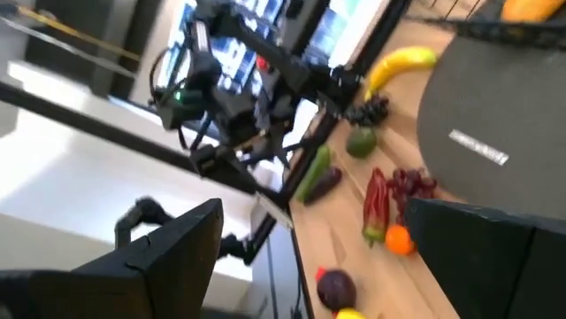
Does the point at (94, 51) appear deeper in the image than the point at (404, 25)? Yes.
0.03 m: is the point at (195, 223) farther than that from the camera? Yes.
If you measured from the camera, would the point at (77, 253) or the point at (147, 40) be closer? point at (77, 253)
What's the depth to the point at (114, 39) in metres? 2.99
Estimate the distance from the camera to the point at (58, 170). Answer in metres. 2.66
